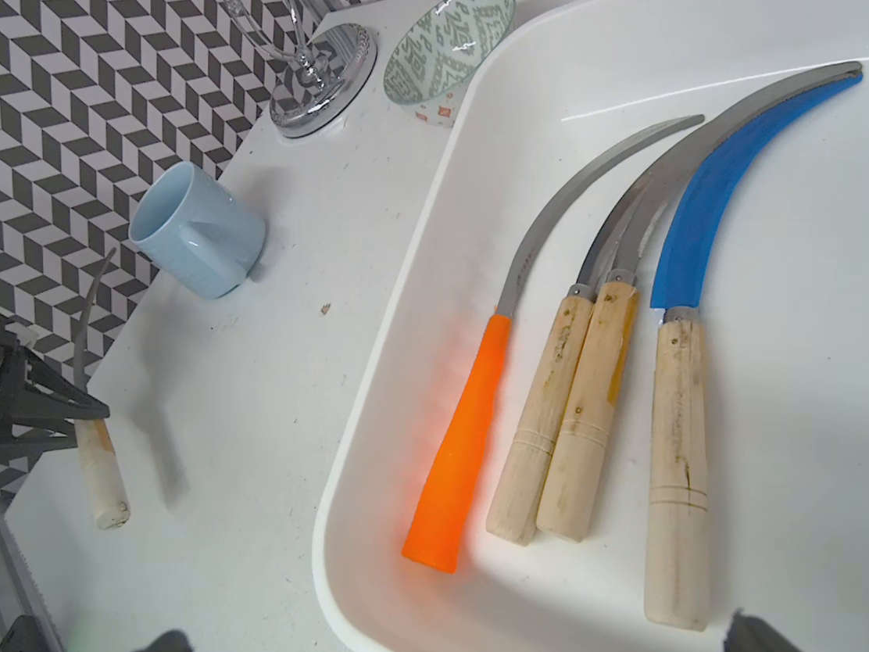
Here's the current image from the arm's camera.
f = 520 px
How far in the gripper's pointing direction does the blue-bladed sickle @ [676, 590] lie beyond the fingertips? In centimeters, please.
8.2 cm
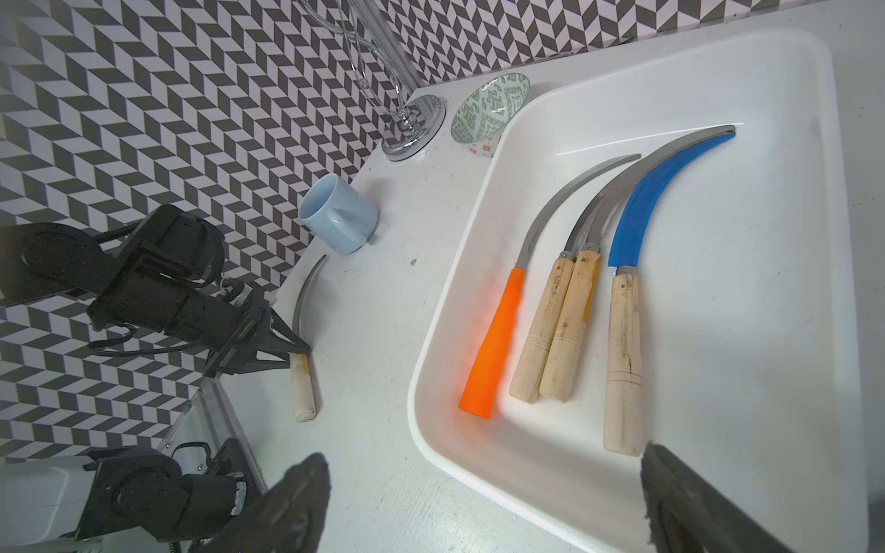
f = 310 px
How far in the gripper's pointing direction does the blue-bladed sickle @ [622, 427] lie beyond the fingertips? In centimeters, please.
8.4 cm
